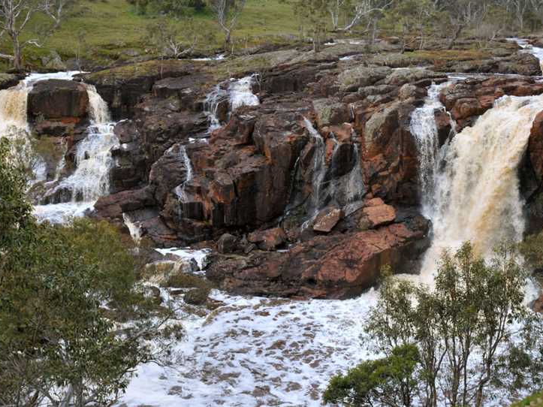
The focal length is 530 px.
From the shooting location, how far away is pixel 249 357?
86.0 feet

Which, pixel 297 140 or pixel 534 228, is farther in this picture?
pixel 297 140

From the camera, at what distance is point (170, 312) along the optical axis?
21.5 metres

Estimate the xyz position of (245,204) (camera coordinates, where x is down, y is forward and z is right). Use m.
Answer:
(0.09, 41.22, -2.04)

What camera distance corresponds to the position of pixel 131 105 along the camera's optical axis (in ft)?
191

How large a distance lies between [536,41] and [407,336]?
6926 centimetres

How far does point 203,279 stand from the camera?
112 feet

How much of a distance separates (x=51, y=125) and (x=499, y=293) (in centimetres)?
4763

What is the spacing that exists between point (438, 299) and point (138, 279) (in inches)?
505

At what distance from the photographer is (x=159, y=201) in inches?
1715

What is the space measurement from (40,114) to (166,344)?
3686cm

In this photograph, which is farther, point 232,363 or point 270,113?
point 270,113

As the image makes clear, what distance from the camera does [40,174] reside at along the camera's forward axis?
4813 cm

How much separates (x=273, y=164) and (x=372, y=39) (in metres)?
40.4

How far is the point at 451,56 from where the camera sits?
196 feet

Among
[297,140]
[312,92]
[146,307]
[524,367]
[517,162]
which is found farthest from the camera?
[312,92]

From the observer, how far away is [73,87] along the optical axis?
55.6 m

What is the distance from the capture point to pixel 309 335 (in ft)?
92.1

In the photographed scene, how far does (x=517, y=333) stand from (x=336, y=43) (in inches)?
2400

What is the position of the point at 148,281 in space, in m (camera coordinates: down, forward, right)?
(4.46, 30.23, -6.99)

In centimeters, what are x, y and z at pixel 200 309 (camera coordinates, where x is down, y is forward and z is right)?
(617, 3102, -416)

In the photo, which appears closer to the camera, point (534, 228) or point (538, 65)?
point (534, 228)

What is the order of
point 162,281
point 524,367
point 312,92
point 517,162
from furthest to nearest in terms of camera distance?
point 312,92, point 517,162, point 162,281, point 524,367
